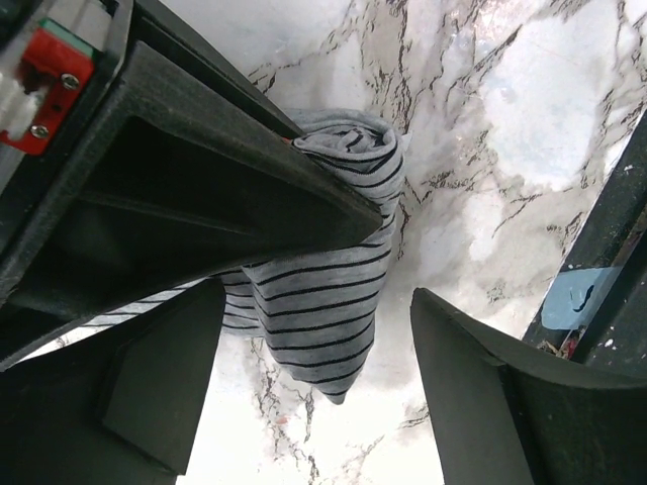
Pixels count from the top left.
camera to the spot at pixel (432, 259) distance pls ~6.0 in
Does the spot at pixel (136, 425) appear deeper in the image than the spot at pixel (550, 263)? no
How far is the spot at pixel (493, 239) from where the picture was taken? ~5.8 in
Estimate depth: the spot at pixel (335, 377). ~5.2 in
Quick one: depth of the spot at pixel (622, 180)? ~5.9 in
